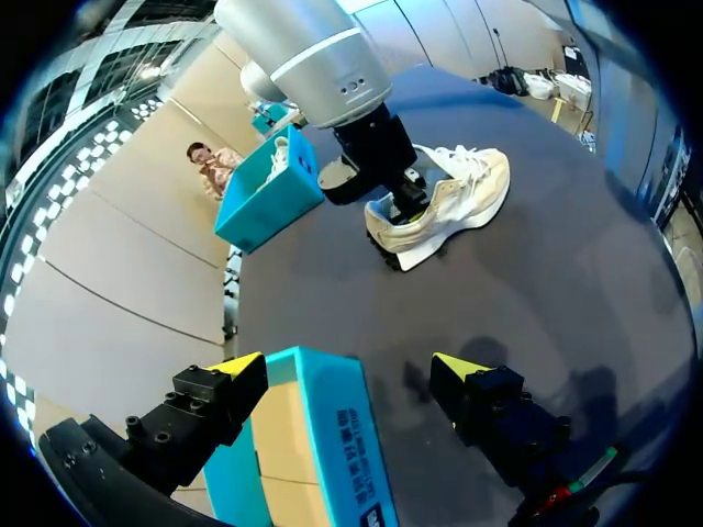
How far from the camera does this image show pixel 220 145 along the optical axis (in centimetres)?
226.1

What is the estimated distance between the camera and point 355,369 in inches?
12.92

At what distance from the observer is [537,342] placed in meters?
0.22

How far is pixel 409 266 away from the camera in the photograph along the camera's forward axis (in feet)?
1.21

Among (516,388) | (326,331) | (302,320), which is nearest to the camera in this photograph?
(516,388)

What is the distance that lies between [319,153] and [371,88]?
0.65m

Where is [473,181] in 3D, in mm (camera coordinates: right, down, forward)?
(186, -131, 293)

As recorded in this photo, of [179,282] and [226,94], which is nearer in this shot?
[179,282]

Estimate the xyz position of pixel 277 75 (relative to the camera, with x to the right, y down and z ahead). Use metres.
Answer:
(-0.062, -0.168, 0.141)

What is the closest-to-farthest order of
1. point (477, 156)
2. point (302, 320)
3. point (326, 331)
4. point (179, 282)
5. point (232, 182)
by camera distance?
point (477, 156) < point (326, 331) < point (302, 320) < point (232, 182) < point (179, 282)

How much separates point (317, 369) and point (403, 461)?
0.20 metres

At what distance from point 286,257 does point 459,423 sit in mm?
550

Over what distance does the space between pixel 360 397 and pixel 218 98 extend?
290.7cm

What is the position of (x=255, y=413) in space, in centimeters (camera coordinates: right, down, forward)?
(-20.2, 31.0, 40.0)

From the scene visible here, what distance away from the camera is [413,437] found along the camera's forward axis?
25.5 centimetres

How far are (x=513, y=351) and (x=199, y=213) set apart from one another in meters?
2.69

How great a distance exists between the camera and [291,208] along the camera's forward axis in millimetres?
584

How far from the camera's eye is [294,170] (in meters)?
0.50

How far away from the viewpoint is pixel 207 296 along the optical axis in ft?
5.91

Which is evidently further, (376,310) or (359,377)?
(376,310)

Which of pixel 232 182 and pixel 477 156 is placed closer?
pixel 477 156

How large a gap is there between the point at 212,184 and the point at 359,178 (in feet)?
6.84

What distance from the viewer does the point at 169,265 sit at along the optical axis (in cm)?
153.2
